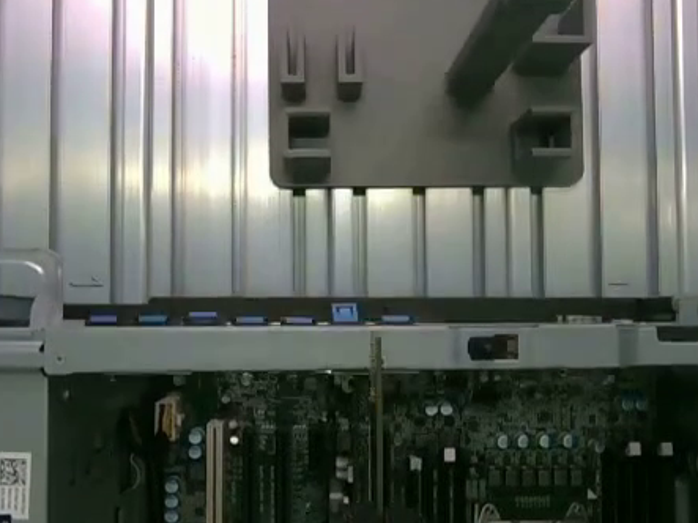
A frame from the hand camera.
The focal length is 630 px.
How far does the camera sit from the point at (366, 226)?
1: 159.8 cm
2: 81.5 cm
3: 41.5 cm
Answer:
3
How far does the camera sit from the point at (356, 30)?
1: 25.1 cm
2: 15.0 cm
3: 41.8 cm
Answer:
3
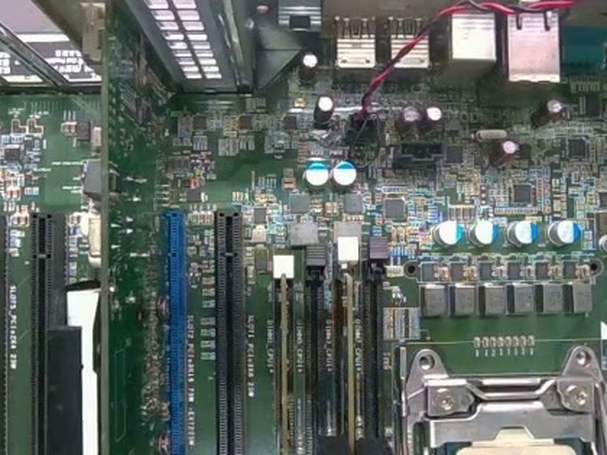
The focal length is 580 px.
How far does the camera sit from the point at (383, 213)?
1: 14.1 cm
2: 20.2 cm
Answer:
2
How far does the camera sit from the point at (123, 305)?
1: 29.1 cm
2: 13.9 cm
3: 20.1 cm
4: 42.1 cm
Answer:
2
